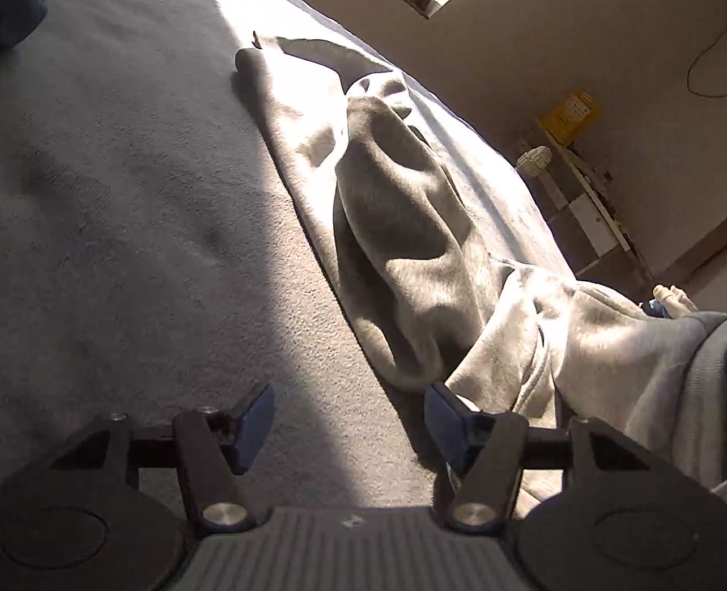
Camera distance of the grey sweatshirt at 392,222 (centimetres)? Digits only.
25.1

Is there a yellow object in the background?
Yes, there is.

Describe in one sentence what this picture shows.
A dark two-fingered gripper is positioned over a grey, soft-textured surface with a crumpled light grey garment on it, partly lit by sunlight, with shelves in the background.

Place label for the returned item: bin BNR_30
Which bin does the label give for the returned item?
BNR_30

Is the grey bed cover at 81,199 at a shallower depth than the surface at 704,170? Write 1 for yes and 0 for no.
1

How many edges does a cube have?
Twelve

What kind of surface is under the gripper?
A grey fabric surface, like a bed cover

